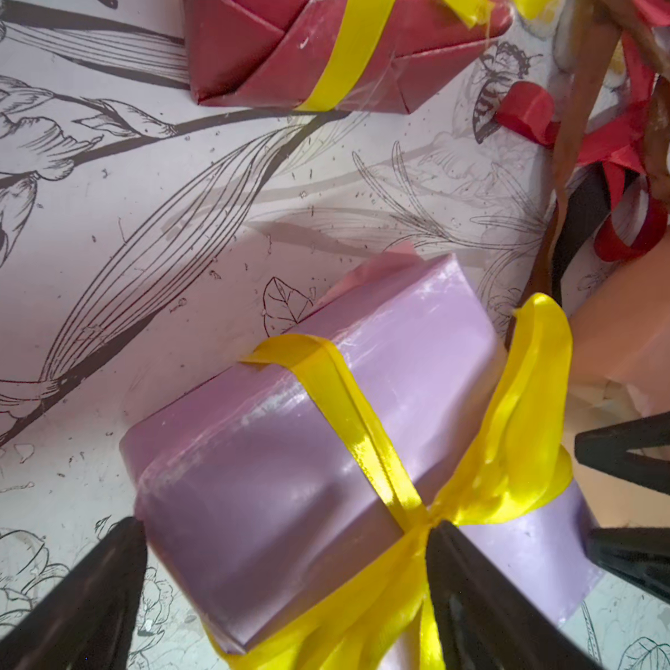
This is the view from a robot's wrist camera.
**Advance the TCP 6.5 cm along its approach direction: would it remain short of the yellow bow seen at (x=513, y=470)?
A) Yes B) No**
B)

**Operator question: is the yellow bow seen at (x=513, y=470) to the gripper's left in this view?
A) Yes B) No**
B)

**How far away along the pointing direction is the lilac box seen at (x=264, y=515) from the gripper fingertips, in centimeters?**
1.1 cm

